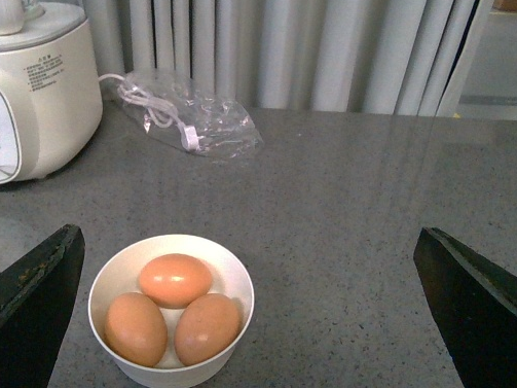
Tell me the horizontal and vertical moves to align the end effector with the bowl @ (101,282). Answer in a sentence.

In its own frame, the gripper should go toward the bowl @ (101,282) by 0.089 metres to the left and 0.170 metres down.

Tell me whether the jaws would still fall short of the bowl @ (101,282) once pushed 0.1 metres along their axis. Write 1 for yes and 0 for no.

1

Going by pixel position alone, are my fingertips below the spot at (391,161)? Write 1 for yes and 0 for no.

1.

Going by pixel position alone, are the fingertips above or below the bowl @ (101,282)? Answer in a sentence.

The fingertips appear above the bowl @ (101,282) in the image.

